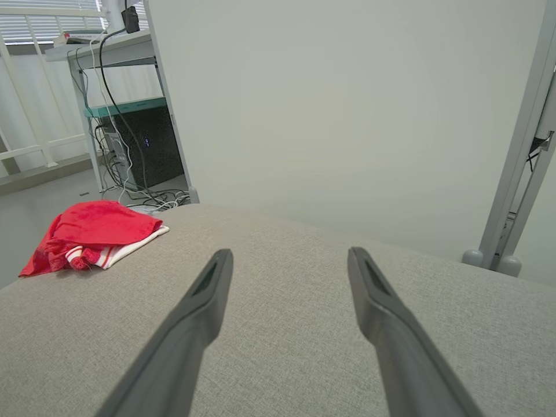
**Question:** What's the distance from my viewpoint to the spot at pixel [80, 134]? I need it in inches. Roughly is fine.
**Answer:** approximately 97 inches

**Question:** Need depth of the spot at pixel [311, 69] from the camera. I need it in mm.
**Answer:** approximately 682 millimetres

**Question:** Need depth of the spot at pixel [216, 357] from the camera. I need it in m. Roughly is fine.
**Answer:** approximately 0.27 metres

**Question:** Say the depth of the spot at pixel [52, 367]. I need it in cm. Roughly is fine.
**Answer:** approximately 28 centimetres

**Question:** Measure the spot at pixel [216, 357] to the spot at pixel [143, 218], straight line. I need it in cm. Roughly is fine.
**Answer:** approximately 36 centimetres

